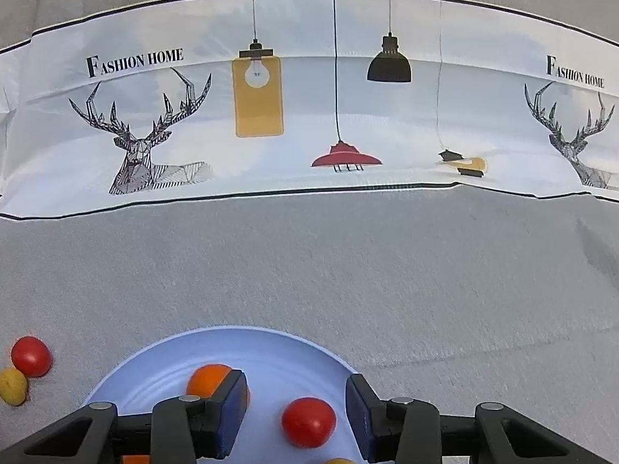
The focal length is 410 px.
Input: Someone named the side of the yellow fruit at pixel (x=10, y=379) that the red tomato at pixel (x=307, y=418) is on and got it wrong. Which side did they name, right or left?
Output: left
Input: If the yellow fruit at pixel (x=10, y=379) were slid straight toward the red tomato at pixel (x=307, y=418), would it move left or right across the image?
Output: right
